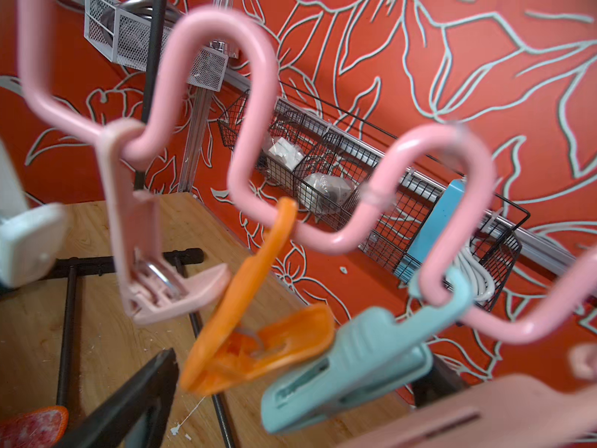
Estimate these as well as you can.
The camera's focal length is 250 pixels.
Q: Check which of the point at (x=58, y=361) and the point at (x=484, y=344) is farther from the camera.
A: the point at (x=484, y=344)
Q: Check which of the point at (x=156, y=347) and the point at (x=356, y=267) is farther from the camera.
A: the point at (x=356, y=267)
Q: Check which of the point at (x=286, y=142) and the point at (x=215, y=87) is farther from the camera.
A: the point at (x=215, y=87)
